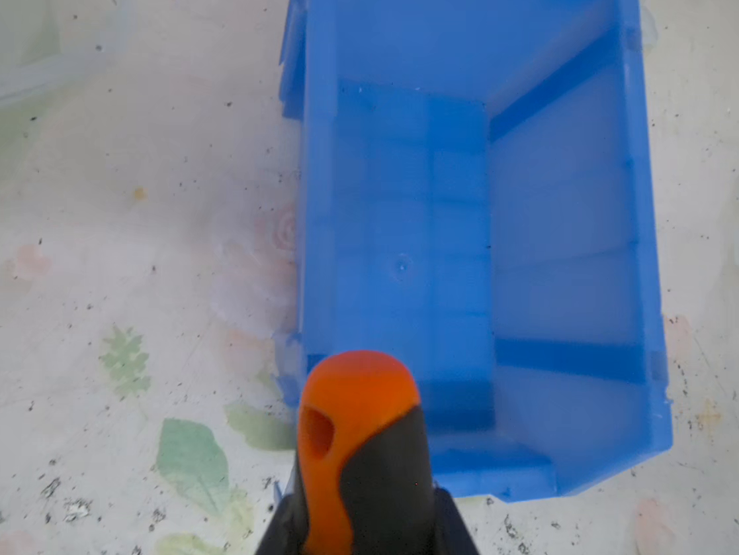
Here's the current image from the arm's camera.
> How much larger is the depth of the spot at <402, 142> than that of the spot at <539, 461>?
About 0.047 meters
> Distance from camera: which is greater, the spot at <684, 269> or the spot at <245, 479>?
The spot at <684, 269>
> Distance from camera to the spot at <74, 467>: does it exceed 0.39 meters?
No
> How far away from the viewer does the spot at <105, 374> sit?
About 0.228 meters
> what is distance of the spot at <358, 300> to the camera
About 0.267 meters
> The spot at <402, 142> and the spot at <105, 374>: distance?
About 0.209 meters
